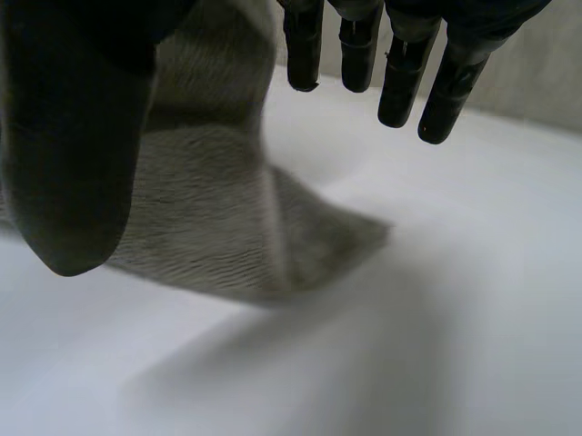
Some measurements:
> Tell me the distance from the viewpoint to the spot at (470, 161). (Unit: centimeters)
43.8
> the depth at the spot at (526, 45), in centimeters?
52.2
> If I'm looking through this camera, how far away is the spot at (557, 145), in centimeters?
48.4
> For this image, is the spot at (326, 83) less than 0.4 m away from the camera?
no
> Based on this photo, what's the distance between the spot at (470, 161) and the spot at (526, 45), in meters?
0.238
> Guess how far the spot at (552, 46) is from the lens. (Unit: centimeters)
50.2
